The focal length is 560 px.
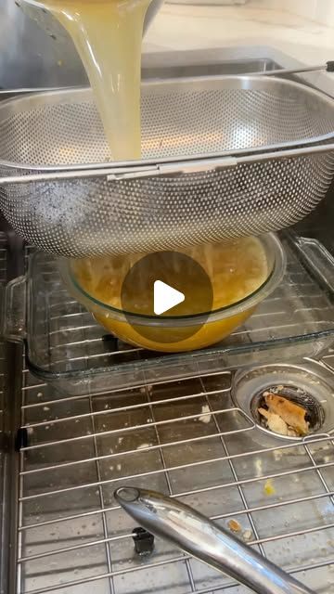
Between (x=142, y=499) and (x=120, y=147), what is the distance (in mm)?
380

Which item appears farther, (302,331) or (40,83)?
(40,83)

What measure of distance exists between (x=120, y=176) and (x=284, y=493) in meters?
0.28

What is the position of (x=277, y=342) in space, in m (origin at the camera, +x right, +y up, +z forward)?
(0.10, -0.04, 0.50)

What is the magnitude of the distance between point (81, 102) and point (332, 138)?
0.31 m

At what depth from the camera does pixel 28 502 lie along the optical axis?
1.43 feet

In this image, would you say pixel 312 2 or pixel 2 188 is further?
pixel 312 2

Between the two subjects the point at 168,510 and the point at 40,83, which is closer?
the point at 168,510

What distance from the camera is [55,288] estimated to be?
610 millimetres

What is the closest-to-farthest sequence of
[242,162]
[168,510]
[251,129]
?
1. [168,510]
2. [242,162]
3. [251,129]

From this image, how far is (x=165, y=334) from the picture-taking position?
1.63 ft

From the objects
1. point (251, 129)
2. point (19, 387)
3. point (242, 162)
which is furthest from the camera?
point (251, 129)

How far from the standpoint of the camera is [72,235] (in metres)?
0.47

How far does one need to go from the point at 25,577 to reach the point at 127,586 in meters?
0.07

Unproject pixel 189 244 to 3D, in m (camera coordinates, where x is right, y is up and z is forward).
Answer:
(0.02, 0.05, 0.50)

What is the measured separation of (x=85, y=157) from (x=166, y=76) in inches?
8.1

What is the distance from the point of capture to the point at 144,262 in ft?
1.82

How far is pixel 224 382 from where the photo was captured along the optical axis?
537mm

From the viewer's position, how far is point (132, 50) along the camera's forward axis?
56 centimetres

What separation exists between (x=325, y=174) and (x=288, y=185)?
0.17 ft

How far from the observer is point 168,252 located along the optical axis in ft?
1.83

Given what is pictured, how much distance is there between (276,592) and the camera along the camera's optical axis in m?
0.31

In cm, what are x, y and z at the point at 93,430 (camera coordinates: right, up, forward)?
(-7, -12, 49)
